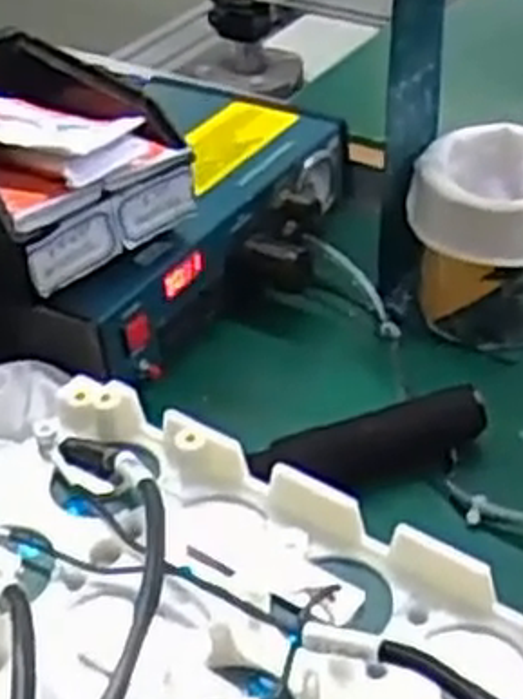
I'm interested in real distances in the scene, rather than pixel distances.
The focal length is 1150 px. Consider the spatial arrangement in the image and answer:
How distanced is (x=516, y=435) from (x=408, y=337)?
0.10 m

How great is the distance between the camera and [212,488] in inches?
14.15

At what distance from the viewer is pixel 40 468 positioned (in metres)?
0.37

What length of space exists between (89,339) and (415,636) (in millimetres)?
298

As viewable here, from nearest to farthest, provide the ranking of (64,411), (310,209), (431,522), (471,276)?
(64,411) → (431,522) → (471,276) → (310,209)

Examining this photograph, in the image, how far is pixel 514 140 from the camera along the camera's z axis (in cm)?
61.8

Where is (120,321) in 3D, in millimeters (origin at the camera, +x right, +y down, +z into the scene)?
(-70, -15, 587)

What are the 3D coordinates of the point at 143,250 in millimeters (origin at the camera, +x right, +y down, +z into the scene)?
(-60, -52, 603)

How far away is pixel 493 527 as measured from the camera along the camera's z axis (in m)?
0.53

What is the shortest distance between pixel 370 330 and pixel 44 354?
176 millimetres

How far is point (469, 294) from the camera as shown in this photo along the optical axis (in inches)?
23.96

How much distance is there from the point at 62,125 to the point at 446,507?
264 millimetres

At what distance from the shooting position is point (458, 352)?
2.076 feet

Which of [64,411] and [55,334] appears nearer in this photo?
[64,411]

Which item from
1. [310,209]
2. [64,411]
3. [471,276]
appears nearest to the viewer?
[64,411]

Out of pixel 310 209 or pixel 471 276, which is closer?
pixel 471 276

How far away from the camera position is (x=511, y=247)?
0.58 metres

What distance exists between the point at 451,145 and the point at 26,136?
0.23 m

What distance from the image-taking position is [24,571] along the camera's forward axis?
0.34 meters

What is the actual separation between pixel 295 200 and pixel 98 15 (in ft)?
2.84

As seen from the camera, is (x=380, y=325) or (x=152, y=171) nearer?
(x=152, y=171)

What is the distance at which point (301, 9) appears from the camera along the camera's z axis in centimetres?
119.6

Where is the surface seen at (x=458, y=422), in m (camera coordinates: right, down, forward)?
(0.096, 0.036, 0.563)
